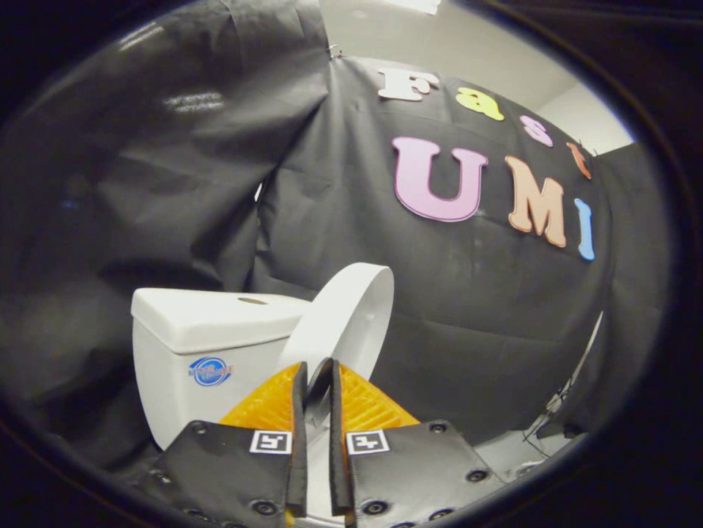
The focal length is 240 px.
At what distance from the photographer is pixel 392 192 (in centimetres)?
57.9

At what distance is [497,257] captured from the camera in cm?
53.2

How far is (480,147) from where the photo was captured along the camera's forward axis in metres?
0.556

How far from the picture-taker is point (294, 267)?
61.7 cm

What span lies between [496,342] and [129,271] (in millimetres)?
868

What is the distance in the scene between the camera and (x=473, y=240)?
54.1 cm

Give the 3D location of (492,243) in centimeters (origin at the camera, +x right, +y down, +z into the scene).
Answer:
(36.1, -6.4, 53.6)

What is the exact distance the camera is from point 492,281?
0.529 metres

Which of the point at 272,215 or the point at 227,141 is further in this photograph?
the point at 272,215

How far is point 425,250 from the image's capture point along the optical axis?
0.561 metres

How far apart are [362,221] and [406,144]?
0.954 feet

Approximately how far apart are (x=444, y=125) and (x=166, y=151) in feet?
2.425

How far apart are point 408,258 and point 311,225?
0.877 ft

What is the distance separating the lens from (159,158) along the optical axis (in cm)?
32.3

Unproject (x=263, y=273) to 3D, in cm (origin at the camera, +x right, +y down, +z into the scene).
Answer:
(-24.2, 2.8, 62.9)
